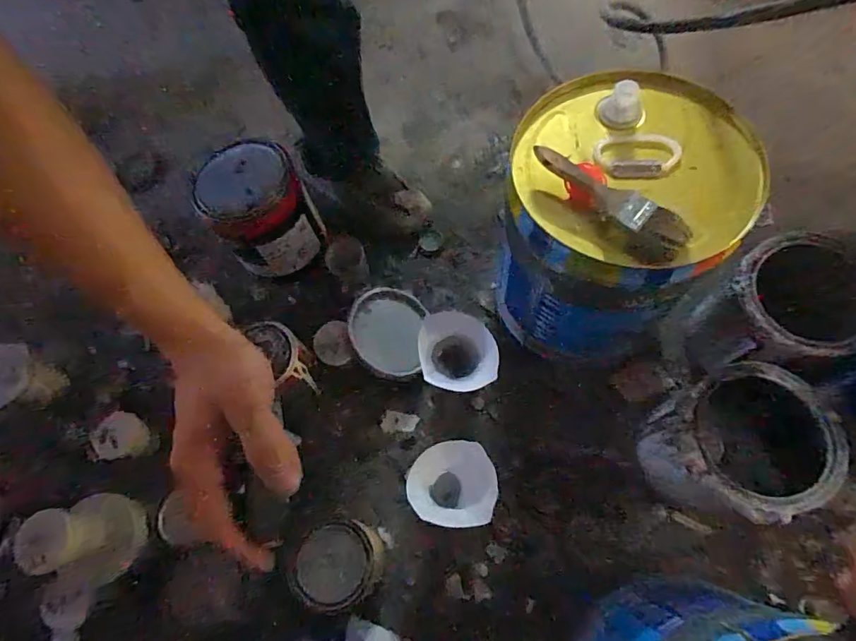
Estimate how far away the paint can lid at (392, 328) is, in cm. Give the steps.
Opposite edges: (387, 287), (387, 378)
Real size ≈ 14.3 cm
Size in the image = 378 − 287 = 91 px
Focal length ≈ 490 px
Depth = focal length × real size / size in the image = 490 × 14.3 / 91 = 77.0 cm
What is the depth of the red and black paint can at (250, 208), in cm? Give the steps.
Opposite edges: (224, 146), (289, 275)
Real size ≈ 23.2 cm
Size in the image = √((289 − 224)² + (275 − 146)²) = 144 px
Depth = focal length × real size / size in the image = 490 × 23.2 / 144 = 78.9 cm
